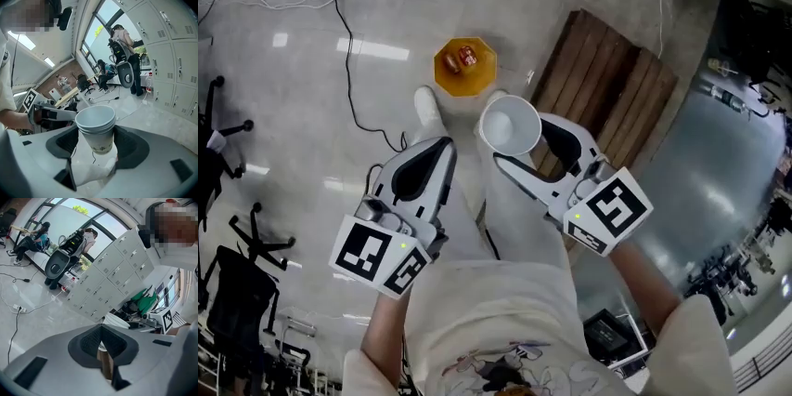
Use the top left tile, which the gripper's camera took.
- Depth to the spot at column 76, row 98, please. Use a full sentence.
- The photo places the spot at column 76, row 98 at a depth of 3.15 m.
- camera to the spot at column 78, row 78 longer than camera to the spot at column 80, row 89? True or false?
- False.
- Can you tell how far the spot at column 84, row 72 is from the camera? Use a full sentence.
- Along the camera's viewing axis, the spot at column 84, row 72 is 4.44 m out.
